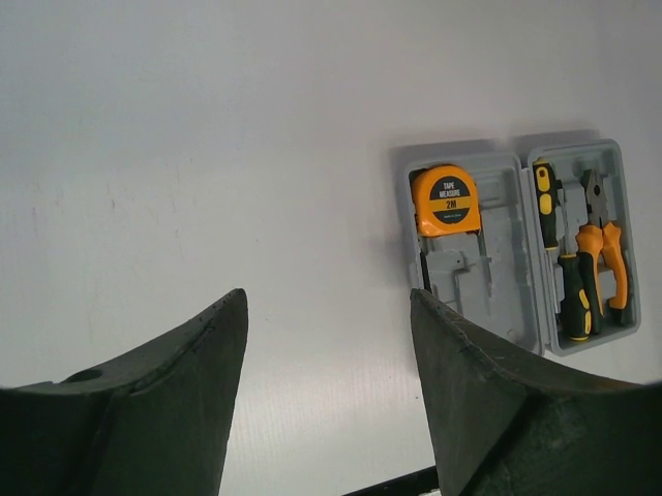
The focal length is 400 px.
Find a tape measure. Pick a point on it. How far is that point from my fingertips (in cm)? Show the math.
Where the fingertips would meet: pixel (328, 299), depth ~ 14.9 cm
Tape measure: pixel (445, 191), depth ~ 33.8 cm
Ahead = object depth - fingertip depth = 33.8 - 14.9 = 18.9 cm
Right of the fingertips ~ 9.6 cm
Down from the fingertips ~ -6.6 cm
Straight-line distance = sqrt(ahead**2 + right**2 + down**2) = sqrt(18.9**2 + 9.6**2 + (-6.6)**2) = 22.2 cm
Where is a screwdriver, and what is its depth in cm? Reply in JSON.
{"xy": [575, 310], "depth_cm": 38.5}
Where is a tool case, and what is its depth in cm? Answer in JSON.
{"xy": [494, 274], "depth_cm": 36.8}
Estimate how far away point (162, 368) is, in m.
0.078
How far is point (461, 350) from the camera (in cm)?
9.0
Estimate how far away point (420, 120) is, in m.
0.361
